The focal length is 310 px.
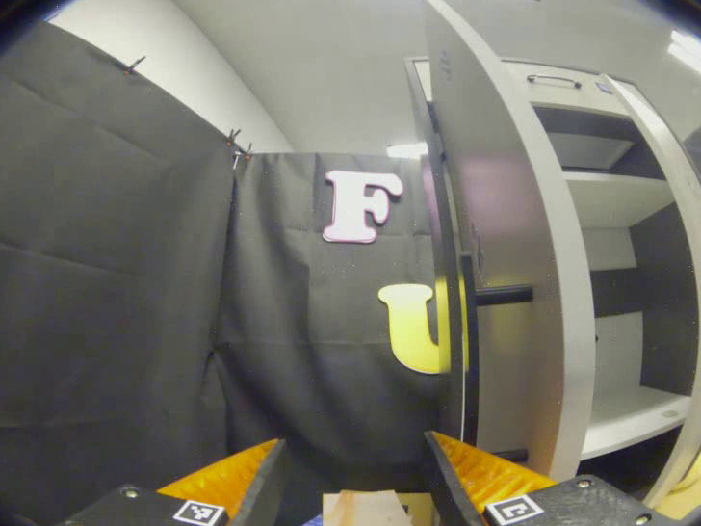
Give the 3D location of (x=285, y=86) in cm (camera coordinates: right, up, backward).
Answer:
(-51.2, 163.7, -207.7)

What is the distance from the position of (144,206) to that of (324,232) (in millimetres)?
604

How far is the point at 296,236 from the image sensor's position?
3.447ft

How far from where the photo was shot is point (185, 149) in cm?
87.0

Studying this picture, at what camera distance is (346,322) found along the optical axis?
92.4 centimetres

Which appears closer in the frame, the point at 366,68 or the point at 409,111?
the point at 366,68

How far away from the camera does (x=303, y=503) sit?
0.70 meters

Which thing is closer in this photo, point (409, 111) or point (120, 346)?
point (120, 346)

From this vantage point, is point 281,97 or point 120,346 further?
point 281,97

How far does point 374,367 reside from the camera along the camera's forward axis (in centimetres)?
85.8

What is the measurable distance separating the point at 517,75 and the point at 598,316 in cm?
56.2

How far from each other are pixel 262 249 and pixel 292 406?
581 mm

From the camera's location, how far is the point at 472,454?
10.0cm

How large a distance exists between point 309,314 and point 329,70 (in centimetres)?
209.2

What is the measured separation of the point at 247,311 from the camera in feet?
3.00

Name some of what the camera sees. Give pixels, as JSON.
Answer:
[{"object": "cabinet", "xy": [626, 250]}]

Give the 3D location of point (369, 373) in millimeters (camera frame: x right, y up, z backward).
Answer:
(56, -367, -851)

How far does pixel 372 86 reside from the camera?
2.07 meters
